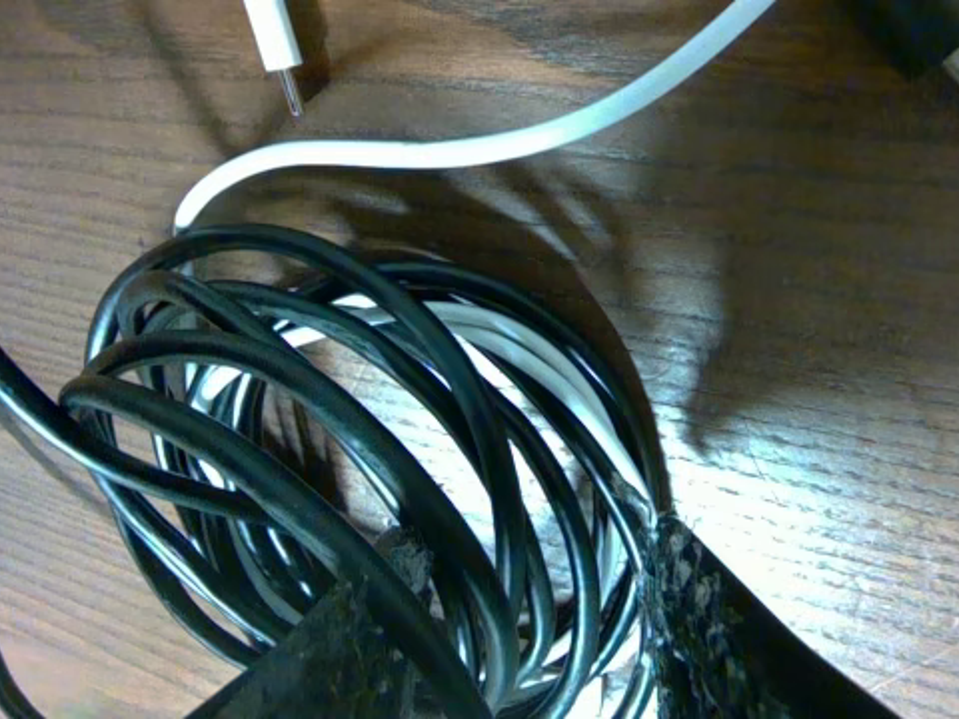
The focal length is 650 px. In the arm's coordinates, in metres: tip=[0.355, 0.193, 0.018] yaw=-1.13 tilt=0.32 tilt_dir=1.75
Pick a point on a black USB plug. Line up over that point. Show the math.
Black USB plug: pixel (930, 30)
Going straight down, the gripper lands at: (520, 594)
Offset right in the picture ≈ 0.043 m
Offset up in the picture ≈ 0.076 m
Picture right, in the arm's axes = (cos(yaw), sin(yaw)) = (cos(-1.13), sin(-1.13)) = (0.427, -0.904)
Picture up, in the arm's axes = (-sin(yaw), cos(yaw)) = (0.904, 0.427)
Move = offset right × picture right + offset up × picture up = 0.043 × (0.427, -0.904) + 0.076 × (0.904, 0.427) = (0.087, -0.006) m
Target = tip + move = (0.355, 0.193) + (0.087, -0.006) = (0.442, 0.187) m
Distance to move = √(0.087² + (-0.006)²) = 0.087 m
Lined up before moving (within 0.02 m)? 0.087 ≥ 0.02, so no
